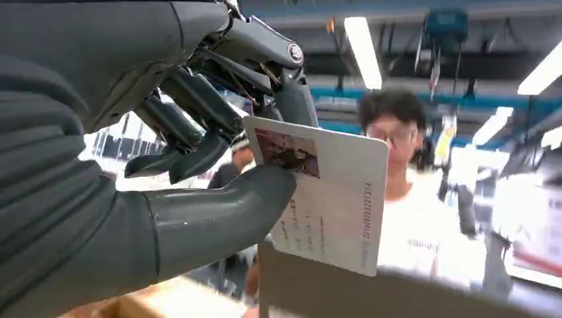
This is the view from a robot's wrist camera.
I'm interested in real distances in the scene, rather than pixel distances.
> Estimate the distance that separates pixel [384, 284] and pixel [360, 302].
About 2.5 cm apart.
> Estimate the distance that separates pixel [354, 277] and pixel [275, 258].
About 6.9 cm apart.
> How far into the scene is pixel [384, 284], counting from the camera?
The camera is 20.6 cm from pixel [384, 284].
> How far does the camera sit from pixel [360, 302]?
Depth: 21.6 cm.
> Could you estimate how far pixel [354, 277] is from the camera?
About 21.5 cm.
